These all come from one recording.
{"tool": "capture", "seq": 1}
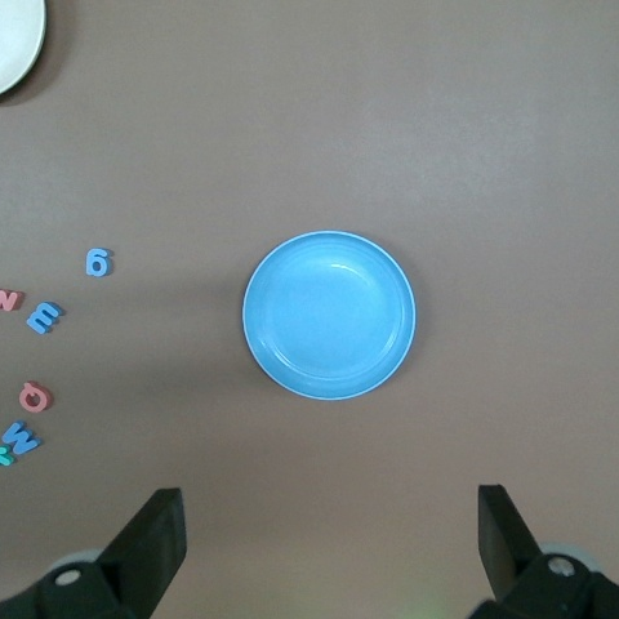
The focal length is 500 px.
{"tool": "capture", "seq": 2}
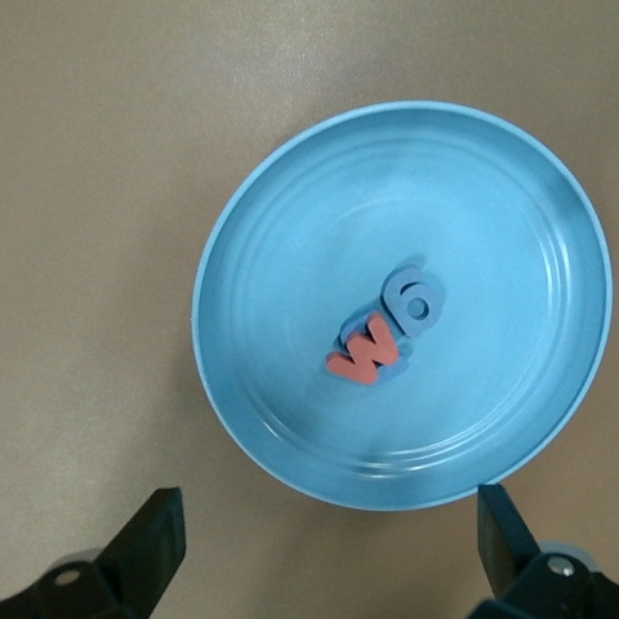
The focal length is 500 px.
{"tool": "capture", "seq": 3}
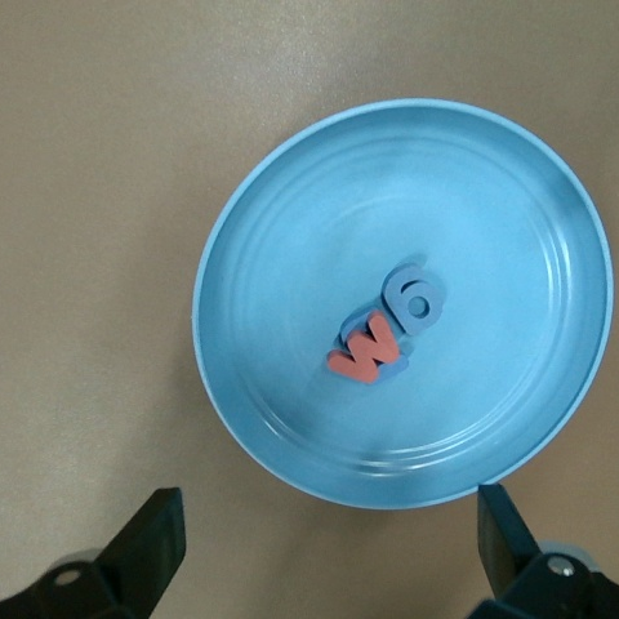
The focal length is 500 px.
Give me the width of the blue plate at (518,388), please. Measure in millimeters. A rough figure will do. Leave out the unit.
194
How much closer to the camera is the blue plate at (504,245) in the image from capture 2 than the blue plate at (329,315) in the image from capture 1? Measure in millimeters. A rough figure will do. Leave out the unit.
344
